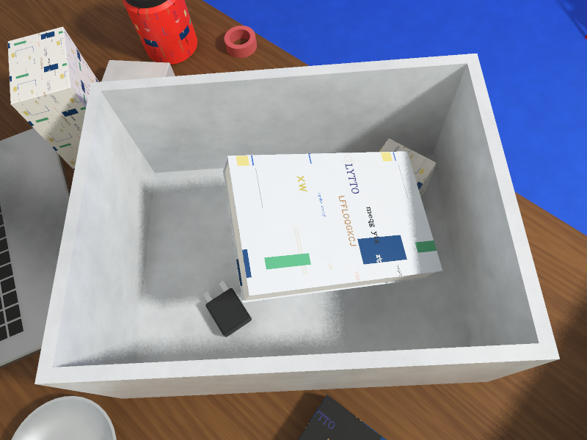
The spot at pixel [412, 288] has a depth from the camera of 0.542 metres.
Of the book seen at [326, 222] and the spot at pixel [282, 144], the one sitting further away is the spot at pixel [282, 144].
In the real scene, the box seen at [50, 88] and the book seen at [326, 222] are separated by 0.338 metres, point to point.
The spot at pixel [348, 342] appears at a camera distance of 0.521 metres.
